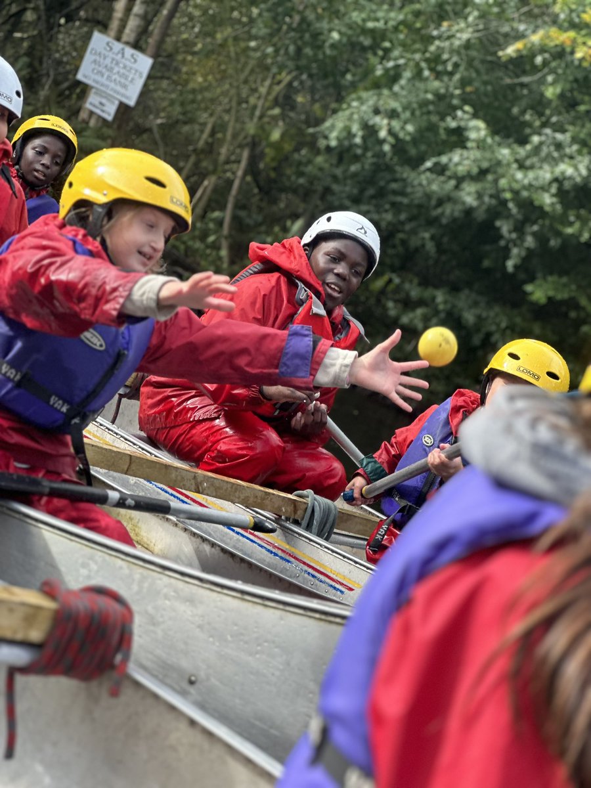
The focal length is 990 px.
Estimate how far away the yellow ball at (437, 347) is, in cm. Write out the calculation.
Edge pixels: (437, 326), (437, 367)
Real size ≈ 24.2 cm
Size in the image = 367 − 326 = 41 px
Distance from the camera = focal length × real size ÷ size in the image = 990 × 24.2 ÷ 41 = 584.3 cm
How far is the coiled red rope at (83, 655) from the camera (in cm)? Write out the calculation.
Edge pixels: (52, 580), (8, 759)
Real size ≈ 41.0 cm
Size in the image = √((52 − 8)² + (759 − 580)²) = 184 px
Distance from the camera = focal length × real size ÷ size in the image = 990 × 41.0 ÷ 184 = 220.6 cm
